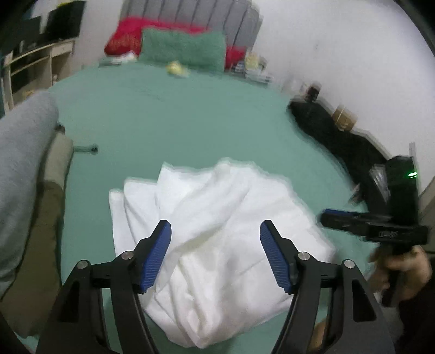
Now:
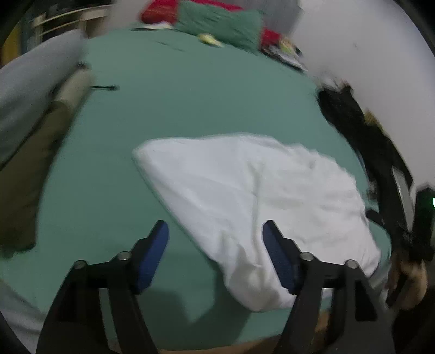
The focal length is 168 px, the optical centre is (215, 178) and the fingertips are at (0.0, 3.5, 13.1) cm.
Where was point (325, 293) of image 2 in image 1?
[322, 293]
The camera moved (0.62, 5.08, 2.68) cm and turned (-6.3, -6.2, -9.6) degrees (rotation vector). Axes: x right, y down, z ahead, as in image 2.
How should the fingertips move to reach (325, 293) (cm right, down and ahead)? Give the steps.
In image 1: (322, 293)
Lens distortion: too large to triangulate
Depth by eye ~ 14.0 cm
Right of the camera ~ 13.9 cm
Down from the camera ~ 14.5 cm
From the fingertips = (right, down, depth) - fingertips = (13.9, 14.5, 14.0) - (0.0, 3.5, 13.1) = (13.9, 11.0, 0.9) cm
Between the fingers? no
